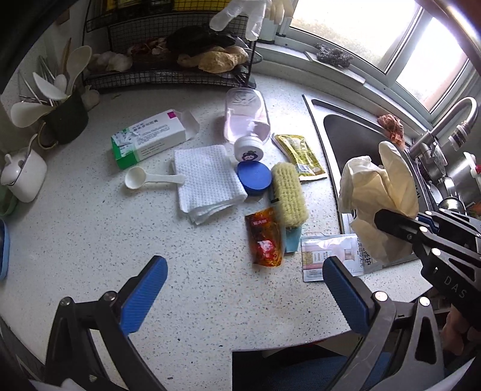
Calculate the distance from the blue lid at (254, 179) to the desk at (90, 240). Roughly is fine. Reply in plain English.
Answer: Close to 23 centimeters.
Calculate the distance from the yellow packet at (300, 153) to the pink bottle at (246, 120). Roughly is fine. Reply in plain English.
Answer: Close to 10 centimeters.
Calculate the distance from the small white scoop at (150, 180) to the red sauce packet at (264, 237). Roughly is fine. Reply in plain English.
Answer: Close to 15 centimeters.
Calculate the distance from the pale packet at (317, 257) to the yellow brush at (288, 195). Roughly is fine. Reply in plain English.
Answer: Close to 9 centimeters.
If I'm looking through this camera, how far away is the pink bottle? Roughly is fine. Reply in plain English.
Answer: Roughly 24 centimeters.
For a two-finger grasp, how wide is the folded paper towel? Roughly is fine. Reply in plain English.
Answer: 8 centimeters or so.
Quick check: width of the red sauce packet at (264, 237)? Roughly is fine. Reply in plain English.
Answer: Probably around 4 centimeters.
